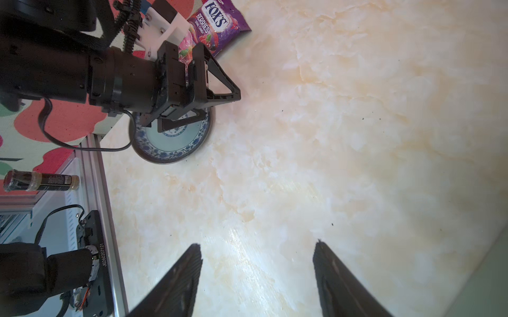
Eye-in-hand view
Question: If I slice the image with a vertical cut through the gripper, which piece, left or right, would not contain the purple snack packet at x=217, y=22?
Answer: Right

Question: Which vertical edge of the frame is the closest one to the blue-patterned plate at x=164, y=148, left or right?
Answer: Left

